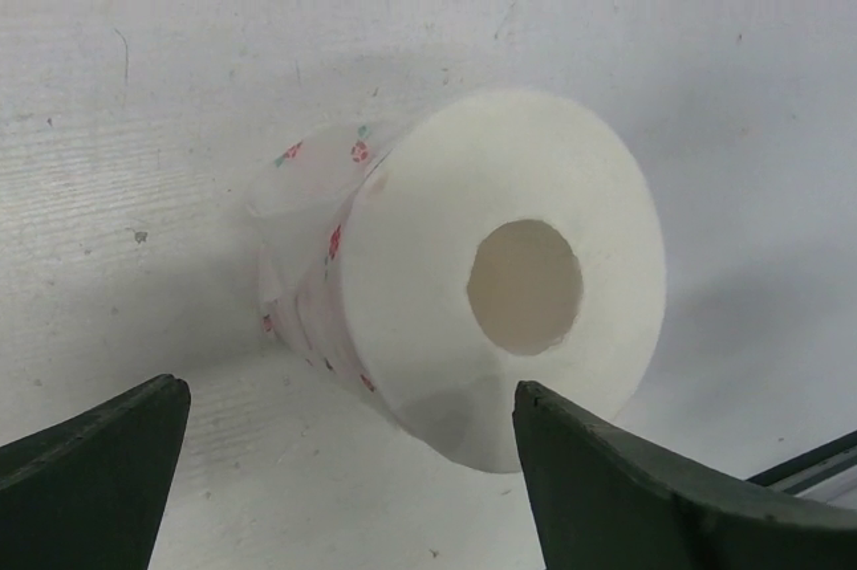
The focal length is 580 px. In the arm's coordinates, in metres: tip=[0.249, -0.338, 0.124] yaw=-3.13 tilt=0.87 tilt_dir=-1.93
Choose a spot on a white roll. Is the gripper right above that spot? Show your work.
White roll: at (474, 281)
Where the gripper would land: (256, 341)
Error right in the image: about 0.038 m
Error up in the image: about 0.028 m
Image right, in the arm's axes = (cos(yaw), sin(yaw)) = (cos(-3.13), sin(-3.13)) = (-1.000, -0.012)
Image up, in the arm's axes = (-sin(yaw), cos(yaw)) = (0.012, -1.000)
Move = error right * image right + error up * image up = 0.038 * (-1.000, -0.012) + 0.028 * (0.012, -1.000) = (-0.038, -0.028) m
New position = tip + move = (0.249, -0.338) + (-0.038, -0.028) = (0.211, -0.366) m
Length of the move = sqrt((-0.038)^2 + (-0.028)^2) = 0.047 m
Lined up (within 0.02 m)? 0.047 >= 0.02, so no
